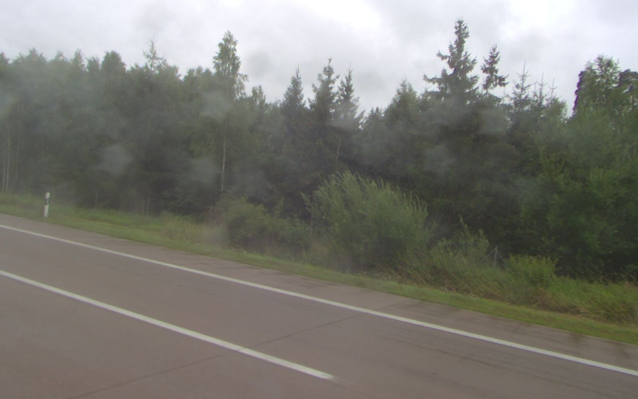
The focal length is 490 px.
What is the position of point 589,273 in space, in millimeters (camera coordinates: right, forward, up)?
(11382, 21594, -2999)

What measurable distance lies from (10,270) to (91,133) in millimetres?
37003

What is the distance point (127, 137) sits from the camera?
1482 inches

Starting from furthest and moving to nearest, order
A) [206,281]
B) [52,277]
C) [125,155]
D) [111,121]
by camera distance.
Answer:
1. [111,121]
2. [125,155]
3. [206,281]
4. [52,277]

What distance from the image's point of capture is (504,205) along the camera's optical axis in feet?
80.7

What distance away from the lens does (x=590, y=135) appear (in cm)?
2126

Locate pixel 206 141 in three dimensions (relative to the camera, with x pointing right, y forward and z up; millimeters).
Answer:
(-8108, 34825, 4005)

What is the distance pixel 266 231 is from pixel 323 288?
36.0 feet

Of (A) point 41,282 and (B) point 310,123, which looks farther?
(B) point 310,123

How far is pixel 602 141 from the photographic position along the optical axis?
21136 mm

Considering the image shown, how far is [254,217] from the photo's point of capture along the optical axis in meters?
23.1

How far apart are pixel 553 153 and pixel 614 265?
20.1ft

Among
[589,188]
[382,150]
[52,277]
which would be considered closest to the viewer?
[52,277]

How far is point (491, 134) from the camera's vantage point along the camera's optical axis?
25043mm

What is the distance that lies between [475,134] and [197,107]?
20901mm

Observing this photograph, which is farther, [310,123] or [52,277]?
[310,123]

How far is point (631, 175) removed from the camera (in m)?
21.7

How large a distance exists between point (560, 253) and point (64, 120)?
129 feet

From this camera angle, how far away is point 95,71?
46.2 metres

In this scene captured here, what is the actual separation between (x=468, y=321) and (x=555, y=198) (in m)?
13.9

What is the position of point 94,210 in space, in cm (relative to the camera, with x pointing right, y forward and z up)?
(-1566, 3321, -78)

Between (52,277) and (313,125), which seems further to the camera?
(313,125)

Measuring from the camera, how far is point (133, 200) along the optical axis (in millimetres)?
35806
